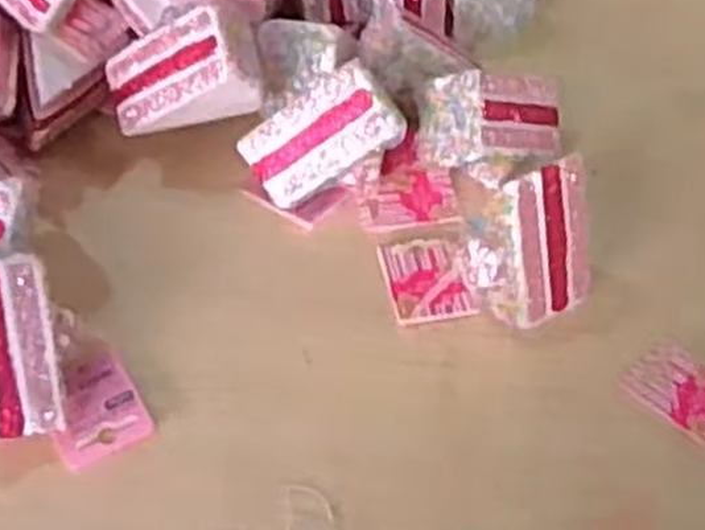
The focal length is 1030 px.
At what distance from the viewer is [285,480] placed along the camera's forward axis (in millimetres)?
489

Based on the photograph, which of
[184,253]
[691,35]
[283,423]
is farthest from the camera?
[691,35]

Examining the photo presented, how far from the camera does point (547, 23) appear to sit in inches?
29.24

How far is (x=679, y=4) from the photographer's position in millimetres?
758

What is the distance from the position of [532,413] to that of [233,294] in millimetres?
180

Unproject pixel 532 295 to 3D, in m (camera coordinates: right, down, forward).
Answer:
(0.093, 0.016, 0.525)

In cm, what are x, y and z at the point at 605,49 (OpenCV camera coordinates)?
(18.0, -15.4, 72.5)

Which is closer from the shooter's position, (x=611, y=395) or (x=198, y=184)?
(x=611, y=395)

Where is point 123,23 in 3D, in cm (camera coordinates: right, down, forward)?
(-14.2, -15.0, 64.3)

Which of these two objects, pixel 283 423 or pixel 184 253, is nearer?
pixel 283 423

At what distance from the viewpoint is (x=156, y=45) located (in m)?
0.594

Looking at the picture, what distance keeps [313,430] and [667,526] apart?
17.4 centimetres

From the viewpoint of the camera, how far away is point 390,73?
0.646m

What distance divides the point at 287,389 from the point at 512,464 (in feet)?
0.397

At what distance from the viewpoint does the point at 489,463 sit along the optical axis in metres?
0.492

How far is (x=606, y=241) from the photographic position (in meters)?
0.604

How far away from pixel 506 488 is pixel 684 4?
0.443m

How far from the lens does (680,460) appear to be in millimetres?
487

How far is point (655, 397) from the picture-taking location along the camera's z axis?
20.14 inches

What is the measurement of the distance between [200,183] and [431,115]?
14.9 cm

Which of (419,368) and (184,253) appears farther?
(184,253)

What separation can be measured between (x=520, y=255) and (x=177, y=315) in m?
0.190

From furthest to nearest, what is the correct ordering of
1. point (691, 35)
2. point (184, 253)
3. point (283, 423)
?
point (691, 35) → point (184, 253) → point (283, 423)
